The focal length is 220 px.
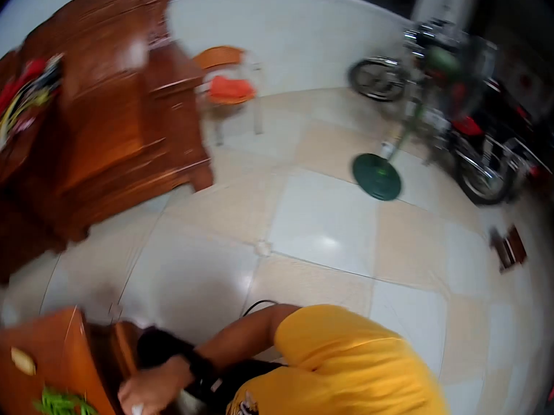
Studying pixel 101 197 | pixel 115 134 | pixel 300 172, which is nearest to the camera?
pixel 115 134

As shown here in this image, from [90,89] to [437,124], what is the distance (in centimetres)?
237.3

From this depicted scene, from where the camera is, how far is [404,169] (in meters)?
1.487

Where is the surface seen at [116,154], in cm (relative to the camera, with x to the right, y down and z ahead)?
(-68.6, -22.9, 75.4)

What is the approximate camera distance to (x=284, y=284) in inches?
37.04

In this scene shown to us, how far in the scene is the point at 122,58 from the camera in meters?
0.758

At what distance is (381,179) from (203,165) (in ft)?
3.659

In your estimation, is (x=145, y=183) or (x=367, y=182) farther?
(x=367, y=182)

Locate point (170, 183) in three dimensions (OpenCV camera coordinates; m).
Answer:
(-0.534, -0.119, 1.029)

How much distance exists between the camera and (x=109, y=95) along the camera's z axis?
736mm

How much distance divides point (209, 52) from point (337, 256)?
4.421 feet

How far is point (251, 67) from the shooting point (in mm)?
1269

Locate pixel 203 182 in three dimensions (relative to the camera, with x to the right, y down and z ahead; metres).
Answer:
(-0.387, -0.134, 1.126)

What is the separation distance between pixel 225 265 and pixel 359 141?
1.252 meters

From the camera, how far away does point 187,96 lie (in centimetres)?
74.4

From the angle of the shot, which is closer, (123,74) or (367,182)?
(123,74)

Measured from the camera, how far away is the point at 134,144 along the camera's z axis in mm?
772

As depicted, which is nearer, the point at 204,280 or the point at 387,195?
the point at 204,280

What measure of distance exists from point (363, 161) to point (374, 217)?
422mm

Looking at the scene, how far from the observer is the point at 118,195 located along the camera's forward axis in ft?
2.886

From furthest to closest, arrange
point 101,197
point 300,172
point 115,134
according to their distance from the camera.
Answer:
1. point 300,172
2. point 101,197
3. point 115,134

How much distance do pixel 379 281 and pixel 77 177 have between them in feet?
5.134

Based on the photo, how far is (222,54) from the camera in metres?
1.100
